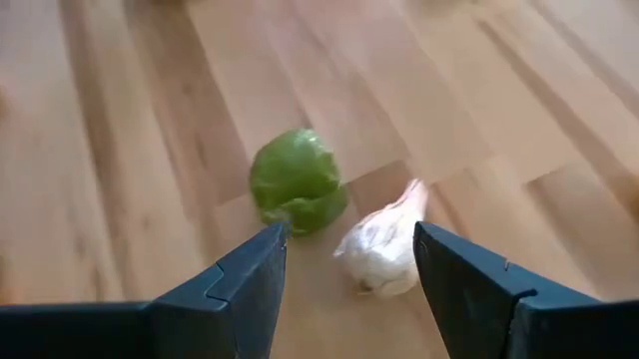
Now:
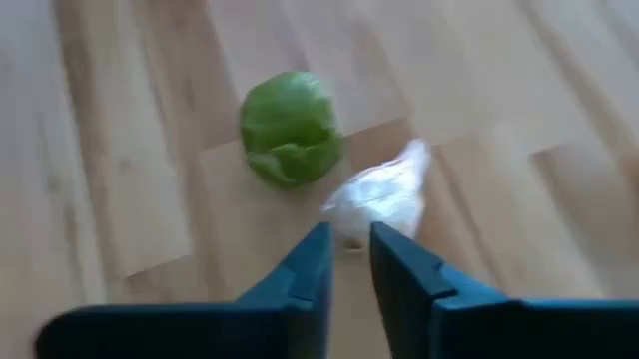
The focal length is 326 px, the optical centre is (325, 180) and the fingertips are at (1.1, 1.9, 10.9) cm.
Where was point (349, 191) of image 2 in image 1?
[356, 238]
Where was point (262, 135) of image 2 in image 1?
[272, 192]
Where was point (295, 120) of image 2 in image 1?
[301, 176]
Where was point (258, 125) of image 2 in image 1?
[268, 183]
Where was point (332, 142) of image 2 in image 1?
[337, 192]
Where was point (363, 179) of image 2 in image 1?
[368, 225]
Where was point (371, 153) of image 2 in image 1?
[374, 197]
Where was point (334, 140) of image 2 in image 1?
[339, 190]
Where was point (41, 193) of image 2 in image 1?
[67, 256]
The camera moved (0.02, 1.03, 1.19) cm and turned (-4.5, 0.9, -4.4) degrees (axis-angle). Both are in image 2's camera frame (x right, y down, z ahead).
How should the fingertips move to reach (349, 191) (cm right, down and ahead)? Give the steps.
In image 1: (356, 238)
Lens distortion: small
With the camera's turn undone = (356, 238) rotated by (4.5, -0.9, 4.4) degrees = (347, 214)
Shift in y = 214 - 191 = 23 px
Pixels from centre = 214 - 180 = 34 px
Depth = (focal length * move down - pixels from centre * move ahead) / shift = (326 * 1.03 - 34 * 1.19) / 23 = (335.78 - 40.46) / 23 = 295.32 / 23 = 12.8 cm
Right of the camera = (x - centre x) * depth / focal length = (349 - 325) * 12.8 / 326 = 0.9 cm
Down from the camera = (y - centre y) * depth / focal length = (191 - 180) * 12.8 / 326 = 0.4 cm
From the fingertips = (right, down, depth) - fingertips = (0.9, 0.4, 12.8) - (1.1, 1.9, 10.9) = (-0.2, -1.5, 1.9) cm
Would the fingertips close on that exact spot? no
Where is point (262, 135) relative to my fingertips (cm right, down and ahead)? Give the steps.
In image 1: (272, 192)
Lens distortion: small
With the camera's turn undone = (272, 192) rotated by (4.5, -0.9, 4.4) degrees = (267, 162)
Shift in y = 162 - 135 = 27 px
Pixels from centre = 162 - 180 = -18 px
Depth = (focal length * move down - pixels from centre * move ahead) / shift = (326 * 1.03 - (-18) * 1.19) / 27 = (335.78 - (-21.42)) / 27 = 357.2 / 27 = 13.2 cm
Right of the camera = (x - centre x) * depth / focal length = (262 - 325) * 13.2 / 326 = -2.6 cm
Down from the camera = (y - centre y) * depth / focal length = (135 - 180) * 13.2 / 326 = -1.8 cm
From the fingertips = (right, down, depth) - fingertips = (-2.6, -1.8, 13.2) - (1.1, 1.9, 10.9) = (-3.7, -3.7, 2.3) cm
Would the fingertips close on that exact spot? no
